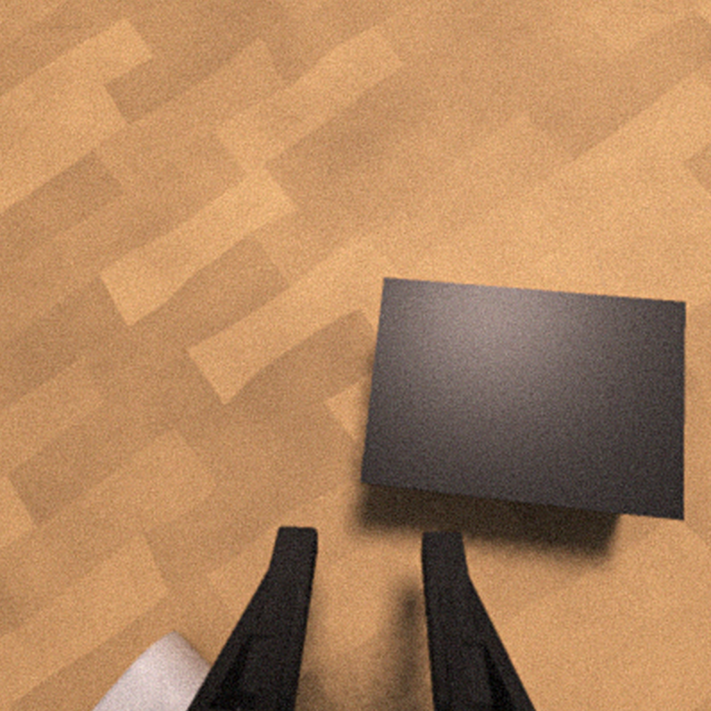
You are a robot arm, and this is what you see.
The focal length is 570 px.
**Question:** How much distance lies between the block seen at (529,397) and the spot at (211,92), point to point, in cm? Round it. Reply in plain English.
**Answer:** The distance of the block seen at (529,397) from the spot at (211,92) is about 16 cm.

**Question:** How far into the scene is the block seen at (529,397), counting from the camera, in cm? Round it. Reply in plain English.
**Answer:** In this image, the depth of the block seen at (529,397) is roughly 14 cm.

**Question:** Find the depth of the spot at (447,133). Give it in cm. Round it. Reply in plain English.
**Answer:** In this image, the depth of the spot at (447,133) is roughly 20 cm.

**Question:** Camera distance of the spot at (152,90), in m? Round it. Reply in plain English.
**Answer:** The spot at (152,90) sits 0.22 m from the camera.

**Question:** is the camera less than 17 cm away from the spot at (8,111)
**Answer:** no

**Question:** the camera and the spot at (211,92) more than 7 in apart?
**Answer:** yes

